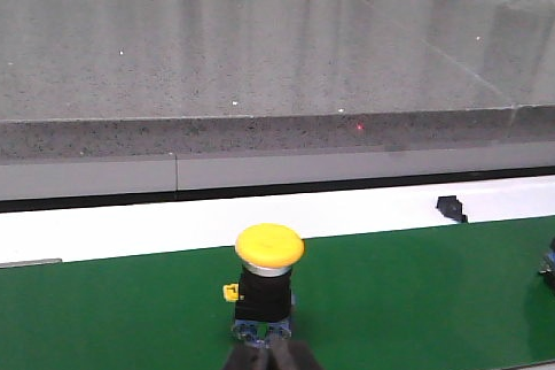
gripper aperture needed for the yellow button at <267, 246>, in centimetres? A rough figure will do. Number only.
4

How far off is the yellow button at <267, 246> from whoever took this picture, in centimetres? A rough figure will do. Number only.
31

